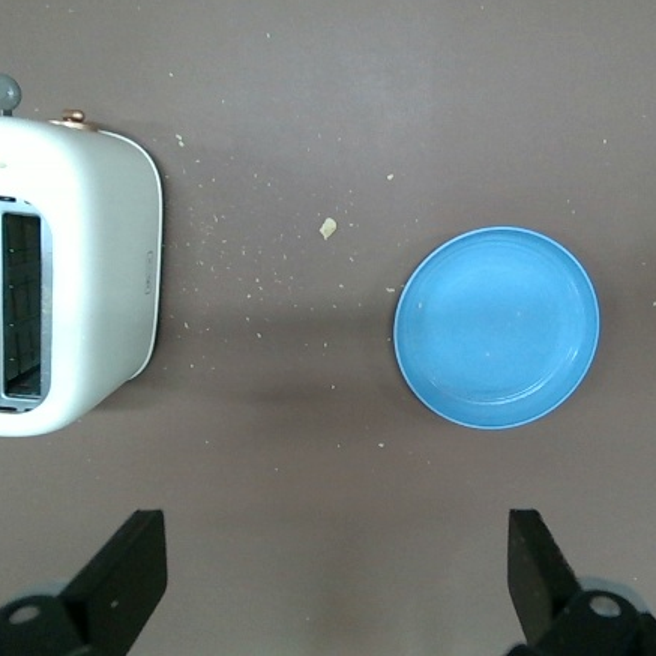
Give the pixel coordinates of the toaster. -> 87,267
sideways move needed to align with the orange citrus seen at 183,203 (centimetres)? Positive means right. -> not in frame
